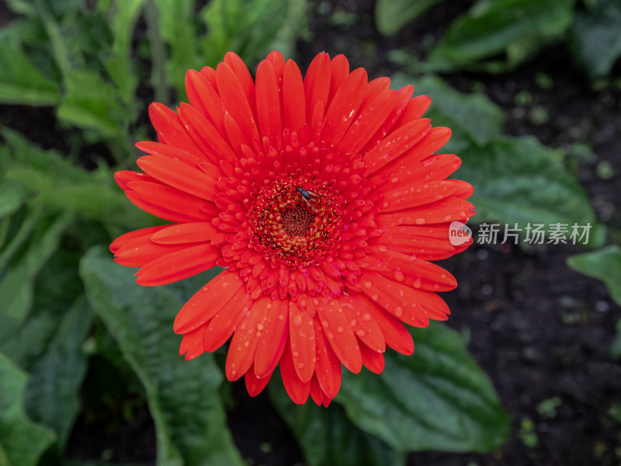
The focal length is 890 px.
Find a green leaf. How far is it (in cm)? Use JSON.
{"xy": [427, 398], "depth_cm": 31.7}
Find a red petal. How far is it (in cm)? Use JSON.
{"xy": [429, 213], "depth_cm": 23.5}
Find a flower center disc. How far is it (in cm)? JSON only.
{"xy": [295, 221], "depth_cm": 27.6}
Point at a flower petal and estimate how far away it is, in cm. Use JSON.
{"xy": [268, 103], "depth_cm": 23.4}
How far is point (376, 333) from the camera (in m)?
0.227
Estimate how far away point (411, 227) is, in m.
0.240
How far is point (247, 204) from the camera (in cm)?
25.2
